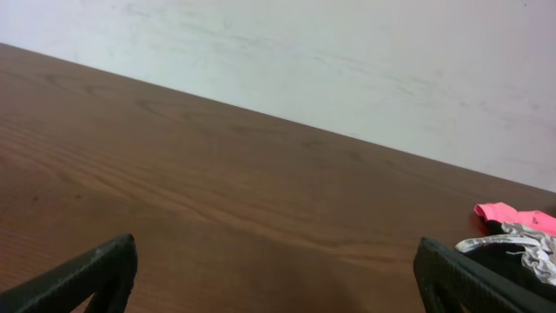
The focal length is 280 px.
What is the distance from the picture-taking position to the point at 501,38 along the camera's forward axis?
1.592ft

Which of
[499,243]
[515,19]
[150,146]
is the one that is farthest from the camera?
[515,19]

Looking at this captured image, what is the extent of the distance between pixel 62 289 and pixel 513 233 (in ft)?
1.556

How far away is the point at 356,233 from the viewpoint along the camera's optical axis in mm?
360

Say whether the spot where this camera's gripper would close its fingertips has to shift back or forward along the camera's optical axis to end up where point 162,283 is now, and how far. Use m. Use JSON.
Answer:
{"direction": "forward", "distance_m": 0.156}

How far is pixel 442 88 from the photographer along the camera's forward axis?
53.7cm

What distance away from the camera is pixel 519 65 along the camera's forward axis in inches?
19.65

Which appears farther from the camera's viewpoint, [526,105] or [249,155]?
[526,105]

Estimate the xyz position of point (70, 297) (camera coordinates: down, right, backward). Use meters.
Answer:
(0.034, -0.048, -0.066)

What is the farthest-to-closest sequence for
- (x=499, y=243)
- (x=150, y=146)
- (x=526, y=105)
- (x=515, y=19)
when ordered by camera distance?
(x=526, y=105) → (x=515, y=19) → (x=150, y=146) → (x=499, y=243)

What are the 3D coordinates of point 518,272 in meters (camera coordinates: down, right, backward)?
(0.136, 0.281, -0.324)

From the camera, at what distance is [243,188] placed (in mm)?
389

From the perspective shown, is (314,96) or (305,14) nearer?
(305,14)

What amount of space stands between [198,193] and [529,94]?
0.612 m

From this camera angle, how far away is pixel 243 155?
1.511 ft

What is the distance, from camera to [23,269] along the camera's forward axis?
23.6 cm

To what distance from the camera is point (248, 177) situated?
410 mm

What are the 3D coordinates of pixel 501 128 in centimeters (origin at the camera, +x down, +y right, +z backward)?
(-5.4, 44.8, -55.3)

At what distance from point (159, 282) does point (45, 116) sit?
0.354m

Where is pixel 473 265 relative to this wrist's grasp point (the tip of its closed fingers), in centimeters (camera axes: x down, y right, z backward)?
(-0.6, 5.2, 2.2)

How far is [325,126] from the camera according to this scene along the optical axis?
61.2cm

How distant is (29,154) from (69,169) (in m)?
0.061

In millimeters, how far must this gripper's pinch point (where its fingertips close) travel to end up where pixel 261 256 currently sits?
218

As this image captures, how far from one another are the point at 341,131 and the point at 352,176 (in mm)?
160

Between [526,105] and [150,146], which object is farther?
[526,105]

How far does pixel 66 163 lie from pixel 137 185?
98 millimetres

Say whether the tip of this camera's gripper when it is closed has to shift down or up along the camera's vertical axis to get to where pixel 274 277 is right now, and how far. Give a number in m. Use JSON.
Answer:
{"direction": "down", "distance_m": 0.087}
